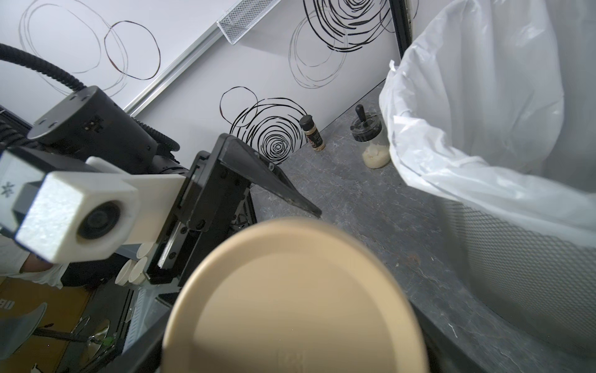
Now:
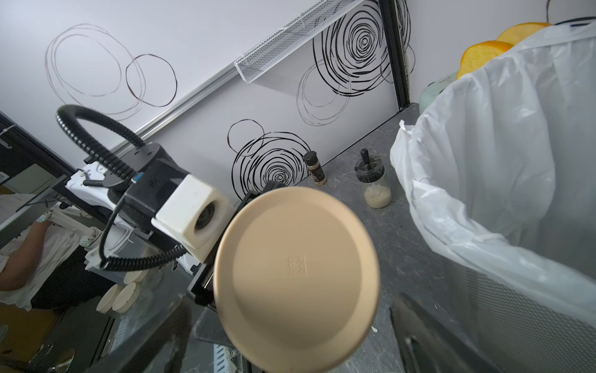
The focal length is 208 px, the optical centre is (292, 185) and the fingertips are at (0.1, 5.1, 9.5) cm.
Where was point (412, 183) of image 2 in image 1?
[393, 121]
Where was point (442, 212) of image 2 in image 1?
[419, 143]
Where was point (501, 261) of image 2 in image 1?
[476, 184]
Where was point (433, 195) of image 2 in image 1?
[412, 127]
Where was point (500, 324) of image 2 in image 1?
[488, 263]
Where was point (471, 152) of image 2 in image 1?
[469, 88]
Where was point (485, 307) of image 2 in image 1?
[474, 248]
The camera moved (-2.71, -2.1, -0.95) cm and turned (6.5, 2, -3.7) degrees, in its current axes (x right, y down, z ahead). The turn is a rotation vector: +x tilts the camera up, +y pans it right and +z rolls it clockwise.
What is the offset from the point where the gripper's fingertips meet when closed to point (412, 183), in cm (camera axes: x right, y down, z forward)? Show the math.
Same point in image 1: (393, 121)
Lens distortion: small, but non-square pixels can throw off triangulation
Estimated depth ≈ 17.8 cm
Right of the camera = (x - centre x) · depth / focal length = (412 - 292) · 17.8 / 208 = 10.3 cm
Down from the camera = (y - centre y) · depth / focal length = (183 - 185) · 17.8 / 208 = -0.2 cm
From the fingertips = (right, down, depth) - fingertips = (10.3, -0.2, 17.8) - (0.1, 5.1, 9.5) = (10.2, -5.3, 8.3) cm
Is that point where the fingertips would close? no
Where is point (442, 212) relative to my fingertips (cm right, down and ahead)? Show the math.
Same point in image 1: (419, 143)
Lens distortion: small, but non-square pixels can throw off triangulation
Estimated depth ≈ 13.9 cm
Right of the camera ≈ 10.0 cm
Down from the camera ≈ 1.6 cm
From the fingertips = (right, down, depth) - fingertips = (10.0, 1.6, 13.9) - (0.1, 5.1, 9.5) = (9.9, -3.5, 4.4) cm
Is that point where the fingertips would close? no
